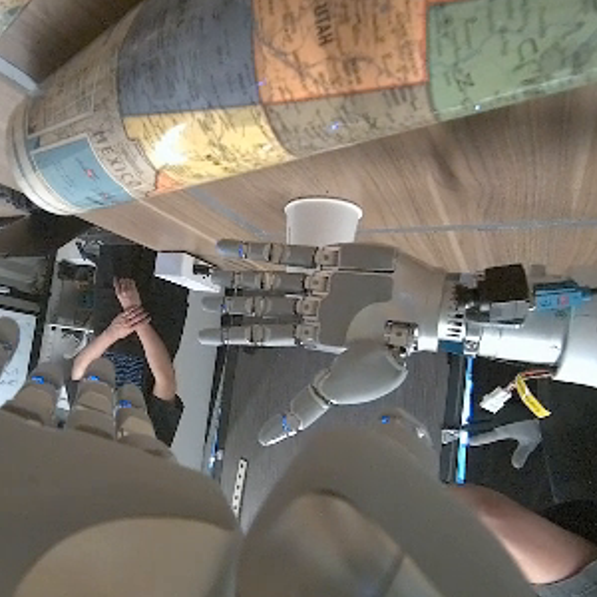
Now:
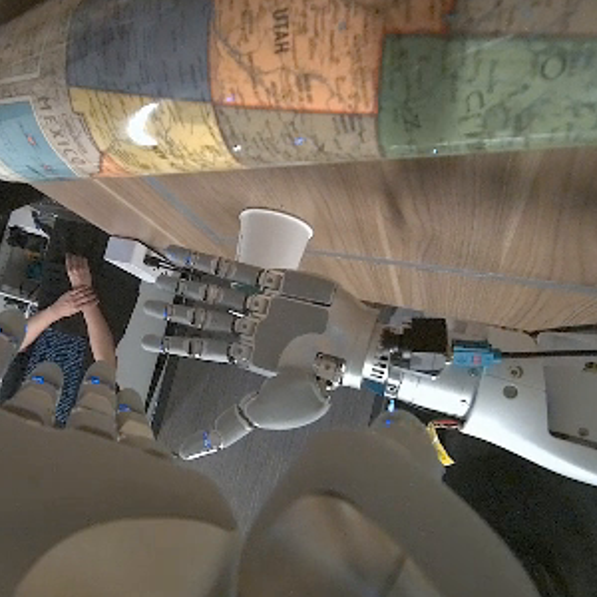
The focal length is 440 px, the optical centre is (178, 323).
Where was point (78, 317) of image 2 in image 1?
[133, 337]
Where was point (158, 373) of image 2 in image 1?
[217, 378]
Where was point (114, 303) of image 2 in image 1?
[166, 318]
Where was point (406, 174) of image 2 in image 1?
[455, 135]
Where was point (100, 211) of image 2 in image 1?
[146, 230]
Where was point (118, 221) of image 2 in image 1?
[163, 237]
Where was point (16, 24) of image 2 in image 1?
[64, 72]
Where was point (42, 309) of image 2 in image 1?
[98, 334]
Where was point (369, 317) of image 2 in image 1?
[437, 277]
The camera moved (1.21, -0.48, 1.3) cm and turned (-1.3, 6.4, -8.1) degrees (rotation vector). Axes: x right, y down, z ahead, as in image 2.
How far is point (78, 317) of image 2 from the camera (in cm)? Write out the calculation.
Same point in image 1: (133, 337)
Lens distortion: small
With the camera's turn undone = (133, 337) rotated by (1.3, -6.4, 8.1) degrees = (82, 317)
Disparity in x = 82 - 78 = 4 px, too small to triangulate
Depth ~ 175.2 cm
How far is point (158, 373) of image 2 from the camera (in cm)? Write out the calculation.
Same point in image 1: (217, 378)
Lens distortion: small
With the camera's turn undone = (217, 378) rotated by (1.3, -6.4, 8.1) degrees = (160, 369)
Disparity in y = 369 - 373 = -4 px, too small to triangulate
Depth ~ 204.5 cm
